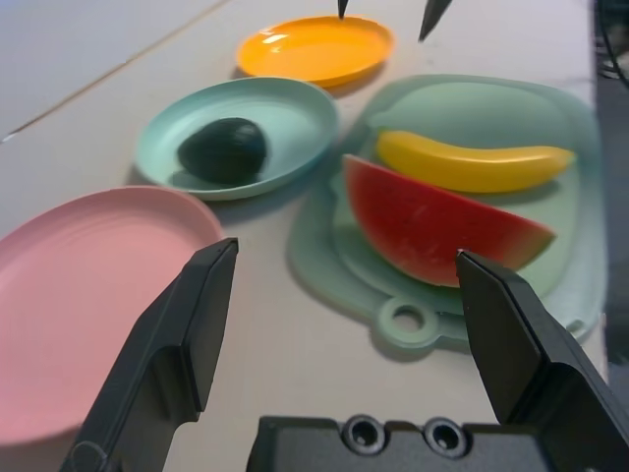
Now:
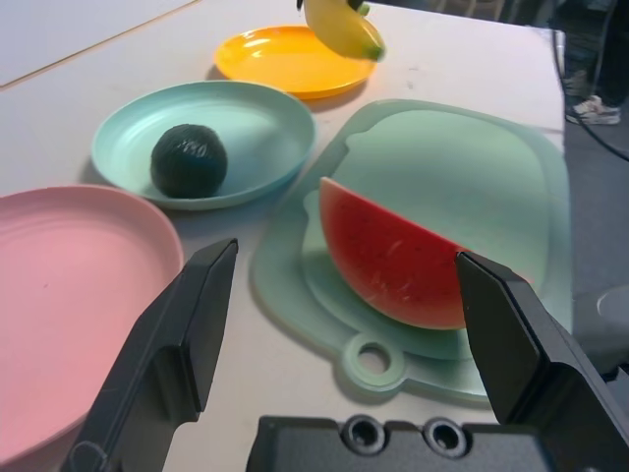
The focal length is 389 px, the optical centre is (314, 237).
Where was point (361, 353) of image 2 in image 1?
[394, 316]
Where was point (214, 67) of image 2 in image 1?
[238, 66]
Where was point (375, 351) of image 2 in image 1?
[409, 313]
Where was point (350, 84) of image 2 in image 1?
[369, 66]
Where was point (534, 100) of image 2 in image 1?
[560, 60]
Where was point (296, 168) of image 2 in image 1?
[323, 151]
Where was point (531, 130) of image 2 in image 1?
[558, 90]
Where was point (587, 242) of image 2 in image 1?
out of view
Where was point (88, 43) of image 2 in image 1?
[122, 59]
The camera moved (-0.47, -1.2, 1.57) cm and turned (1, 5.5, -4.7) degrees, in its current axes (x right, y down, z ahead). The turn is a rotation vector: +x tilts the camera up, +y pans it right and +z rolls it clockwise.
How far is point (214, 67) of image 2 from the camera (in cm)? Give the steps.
In image 1: (238, 66)
Lens distortion: small
With the camera's turn undone = (238, 66) rotated by (-1, -5.5, 4.7) degrees = (214, 63)
Shift in y = 63 - 67 = -4 px, too small to triangulate
Depth ≈ 48.5 cm
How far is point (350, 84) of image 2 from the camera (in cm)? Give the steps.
In image 1: (369, 66)
Lens distortion: small
With the camera's turn undone = (369, 66) rotated by (-1, -5.5, 4.7) degrees = (344, 79)
Shift in x = 344 - 350 = -6 px, too small to triangulate
Depth ≈ 43.1 cm
